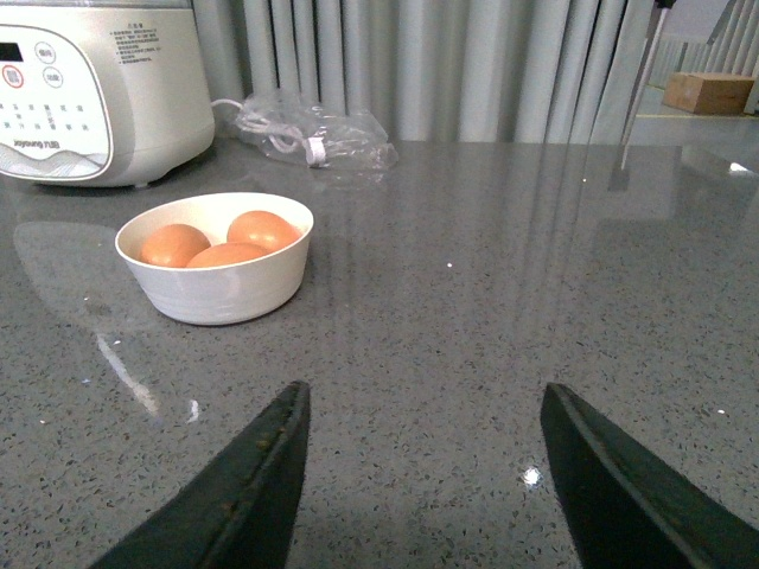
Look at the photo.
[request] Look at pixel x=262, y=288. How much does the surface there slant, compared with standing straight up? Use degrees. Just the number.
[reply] 15
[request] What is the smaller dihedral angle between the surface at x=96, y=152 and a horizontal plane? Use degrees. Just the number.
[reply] 90
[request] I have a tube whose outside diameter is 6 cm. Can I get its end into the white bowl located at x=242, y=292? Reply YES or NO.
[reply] YES
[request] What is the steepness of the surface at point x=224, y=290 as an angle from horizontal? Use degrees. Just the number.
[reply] 74
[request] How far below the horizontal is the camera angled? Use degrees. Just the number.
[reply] 30
